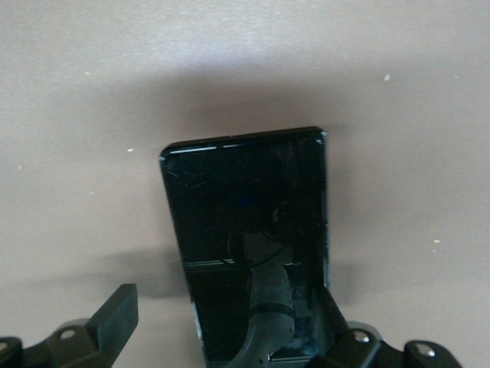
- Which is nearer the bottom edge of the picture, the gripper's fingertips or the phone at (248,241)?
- The gripper's fingertips
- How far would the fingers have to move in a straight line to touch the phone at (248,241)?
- Approximately 42mm
